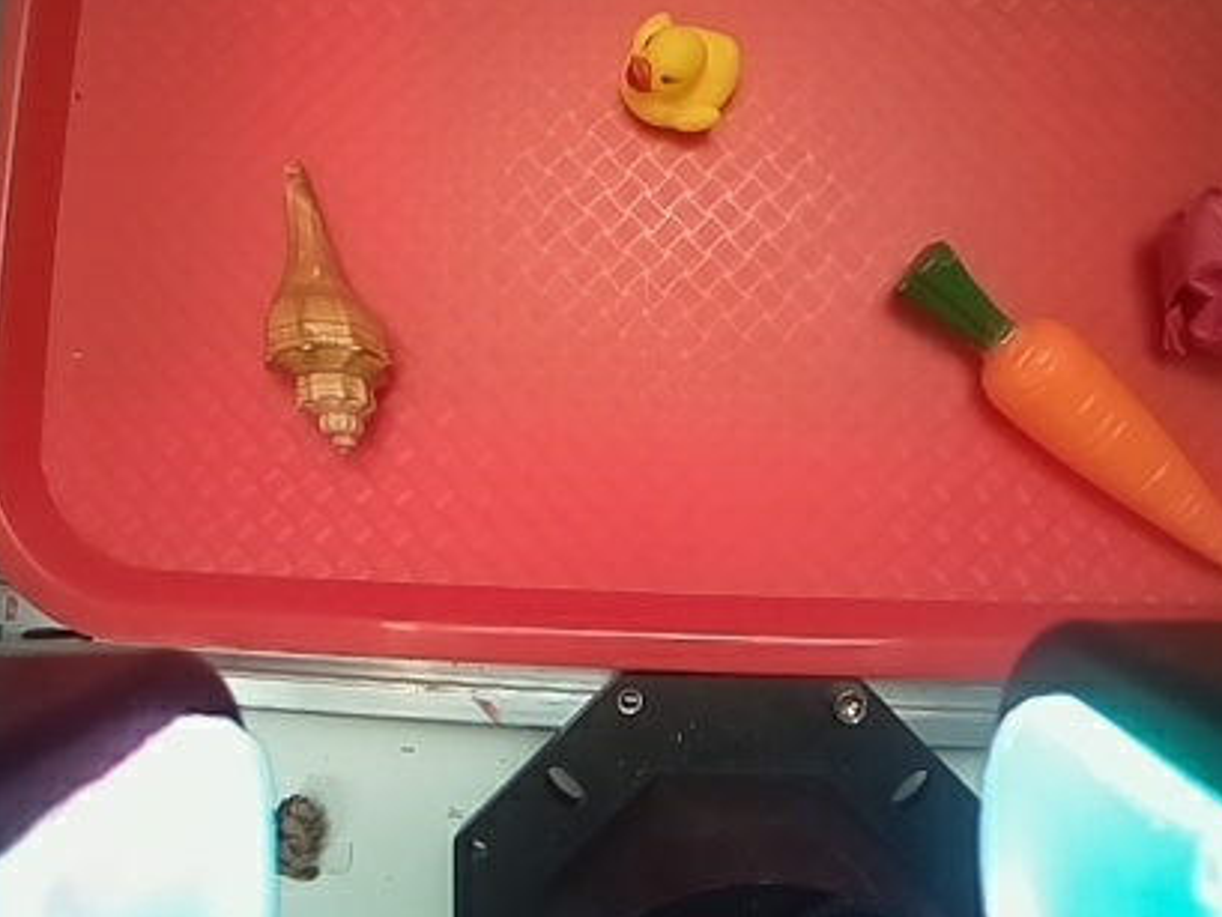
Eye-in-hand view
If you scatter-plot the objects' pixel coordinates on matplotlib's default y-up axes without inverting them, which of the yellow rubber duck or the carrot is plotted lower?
The yellow rubber duck
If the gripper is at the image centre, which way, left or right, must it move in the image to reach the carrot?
Right
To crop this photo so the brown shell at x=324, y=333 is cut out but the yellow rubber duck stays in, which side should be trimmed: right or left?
Left
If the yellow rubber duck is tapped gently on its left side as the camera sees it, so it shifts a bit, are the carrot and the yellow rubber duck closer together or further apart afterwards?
Closer together
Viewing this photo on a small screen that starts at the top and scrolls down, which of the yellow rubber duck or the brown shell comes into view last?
The brown shell
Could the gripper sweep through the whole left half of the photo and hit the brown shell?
Yes
